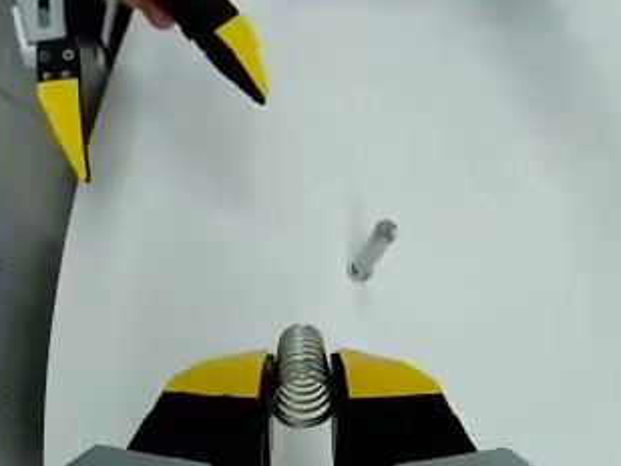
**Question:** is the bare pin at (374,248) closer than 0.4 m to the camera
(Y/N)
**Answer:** Y.

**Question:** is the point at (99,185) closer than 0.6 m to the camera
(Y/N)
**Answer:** Y.

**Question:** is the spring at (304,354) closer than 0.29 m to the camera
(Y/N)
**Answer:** Y.

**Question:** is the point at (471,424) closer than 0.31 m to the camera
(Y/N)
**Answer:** Y.

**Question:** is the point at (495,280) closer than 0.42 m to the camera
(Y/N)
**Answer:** Y.

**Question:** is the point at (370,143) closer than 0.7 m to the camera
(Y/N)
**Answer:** Y.

